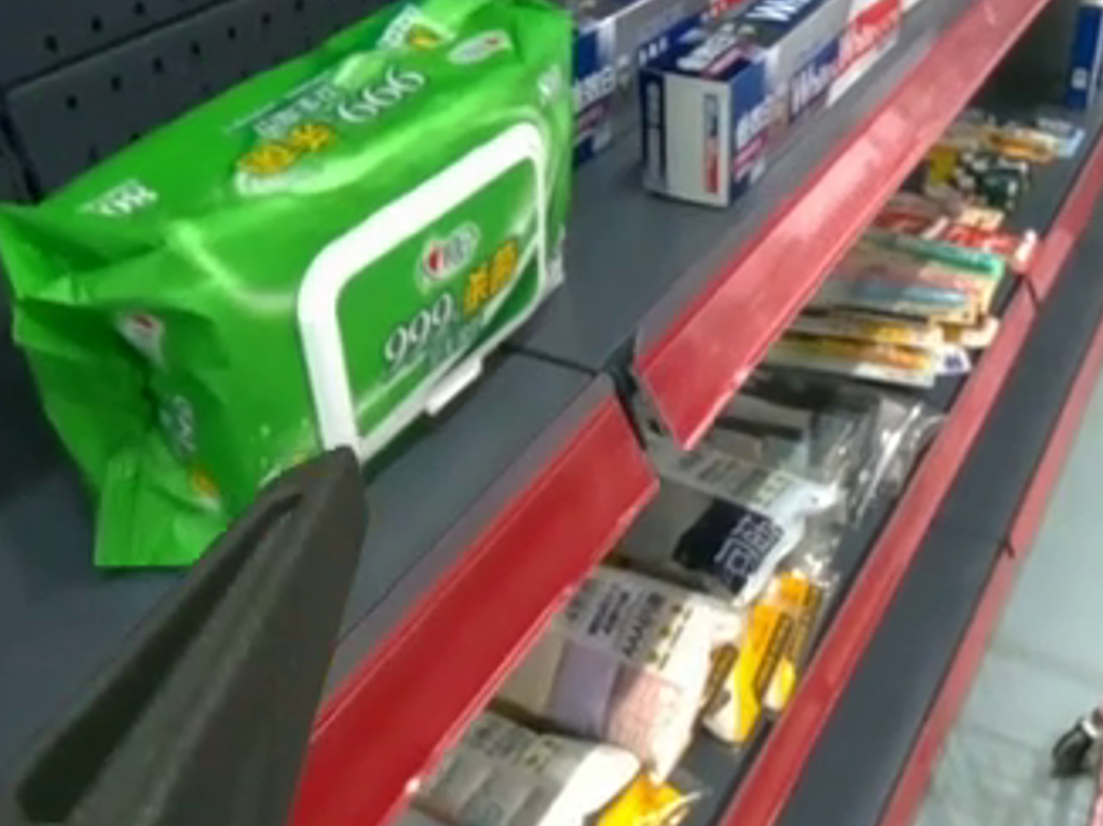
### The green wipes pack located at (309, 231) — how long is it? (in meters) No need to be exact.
0.19 metres

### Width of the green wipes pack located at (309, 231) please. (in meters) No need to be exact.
0.11 metres

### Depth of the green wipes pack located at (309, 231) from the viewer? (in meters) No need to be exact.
0.30 metres

